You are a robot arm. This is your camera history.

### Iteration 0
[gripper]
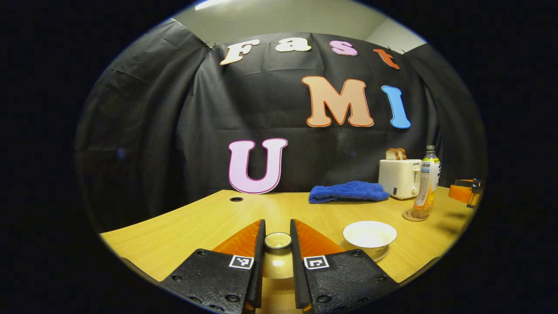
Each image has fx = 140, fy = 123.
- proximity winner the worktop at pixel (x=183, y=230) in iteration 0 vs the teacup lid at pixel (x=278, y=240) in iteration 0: teacup lid
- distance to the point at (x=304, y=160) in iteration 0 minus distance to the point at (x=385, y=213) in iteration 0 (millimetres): 360

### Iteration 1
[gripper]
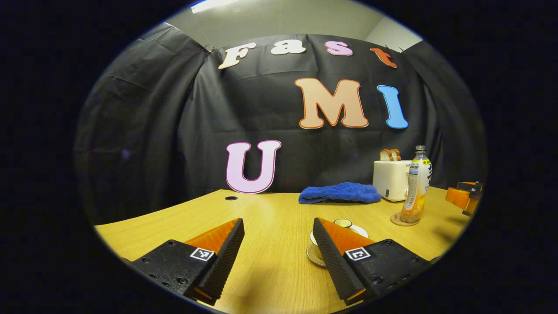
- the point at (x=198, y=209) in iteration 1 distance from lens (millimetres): 384
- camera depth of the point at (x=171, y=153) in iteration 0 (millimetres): 502
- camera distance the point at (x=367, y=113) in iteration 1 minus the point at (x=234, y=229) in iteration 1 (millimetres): 461
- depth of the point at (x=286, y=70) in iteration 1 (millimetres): 661
